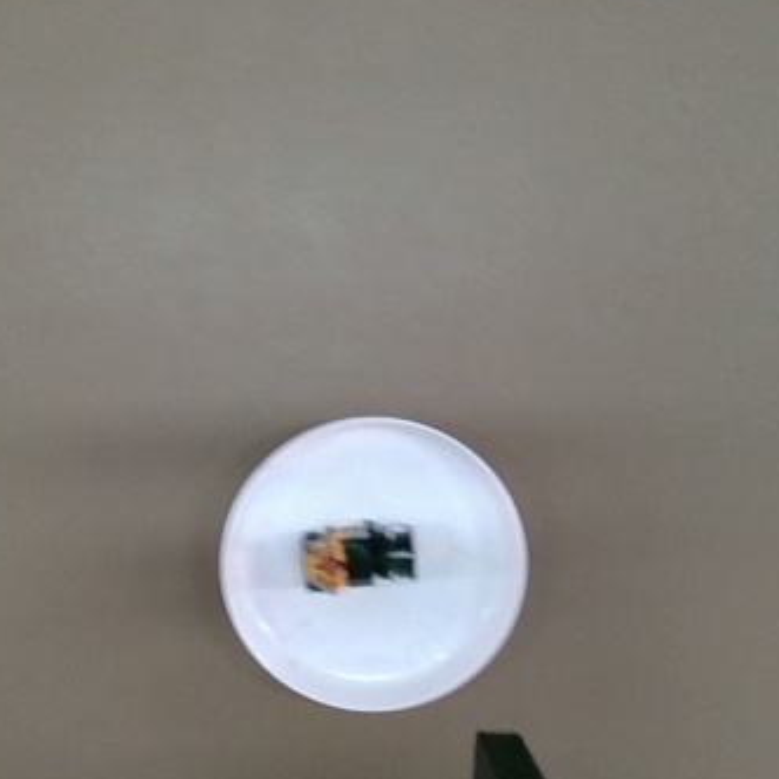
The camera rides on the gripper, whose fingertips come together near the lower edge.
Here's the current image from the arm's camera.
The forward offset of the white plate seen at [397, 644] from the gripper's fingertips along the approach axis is 39.7 cm.
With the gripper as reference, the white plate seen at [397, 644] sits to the right.
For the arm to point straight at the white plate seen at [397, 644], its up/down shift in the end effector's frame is 12.6 cm down.
